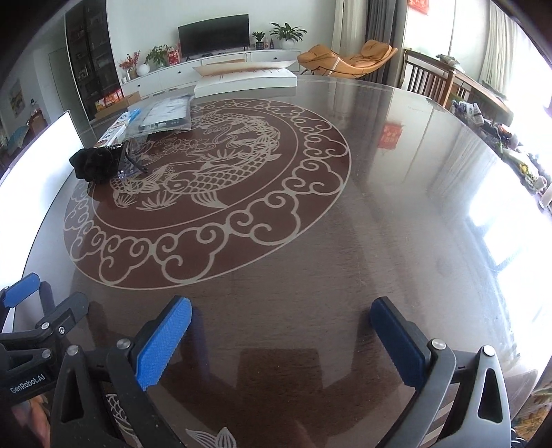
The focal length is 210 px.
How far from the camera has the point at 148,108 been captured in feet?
0.898

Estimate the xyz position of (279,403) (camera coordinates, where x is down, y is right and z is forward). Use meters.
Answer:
(0.085, 0.000, 0.085)

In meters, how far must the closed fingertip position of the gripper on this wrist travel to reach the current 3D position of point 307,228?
0.050

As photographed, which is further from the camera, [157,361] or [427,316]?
[427,316]

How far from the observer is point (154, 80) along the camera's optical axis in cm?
183.1

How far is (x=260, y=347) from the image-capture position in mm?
103

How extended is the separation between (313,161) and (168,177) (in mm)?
143

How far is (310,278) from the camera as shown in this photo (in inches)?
4.99

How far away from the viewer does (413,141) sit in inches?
9.41

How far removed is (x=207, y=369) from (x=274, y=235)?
0.095 m

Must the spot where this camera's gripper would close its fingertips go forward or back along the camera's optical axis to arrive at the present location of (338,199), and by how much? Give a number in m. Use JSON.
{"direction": "forward", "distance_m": 0.036}

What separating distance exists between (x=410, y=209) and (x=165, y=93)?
0.595 m

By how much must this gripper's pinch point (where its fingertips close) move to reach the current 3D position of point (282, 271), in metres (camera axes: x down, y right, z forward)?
(-0.016, 0.000, 0.001)

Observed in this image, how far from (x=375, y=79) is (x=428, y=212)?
2586 millimetres

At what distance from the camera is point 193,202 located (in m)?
0.164

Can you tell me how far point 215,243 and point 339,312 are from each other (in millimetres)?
92

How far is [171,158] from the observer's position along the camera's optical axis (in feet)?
0.673

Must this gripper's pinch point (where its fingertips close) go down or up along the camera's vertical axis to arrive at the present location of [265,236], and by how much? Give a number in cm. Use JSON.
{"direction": "up", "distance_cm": 3.7}

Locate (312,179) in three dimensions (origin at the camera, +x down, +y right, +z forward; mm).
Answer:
(-51, 28, 179)

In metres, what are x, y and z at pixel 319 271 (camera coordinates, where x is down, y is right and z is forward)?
(0.021, 0.025, 0.130)

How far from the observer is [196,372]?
0.305 feet

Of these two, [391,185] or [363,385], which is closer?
[363,385]

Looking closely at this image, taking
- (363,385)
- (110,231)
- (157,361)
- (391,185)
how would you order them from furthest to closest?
(391,185), (110,231), (363,385), (157,361)

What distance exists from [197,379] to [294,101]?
0.370 meters

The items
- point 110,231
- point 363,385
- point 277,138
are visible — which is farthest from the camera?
point 277,138

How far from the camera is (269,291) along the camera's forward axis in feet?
0.400
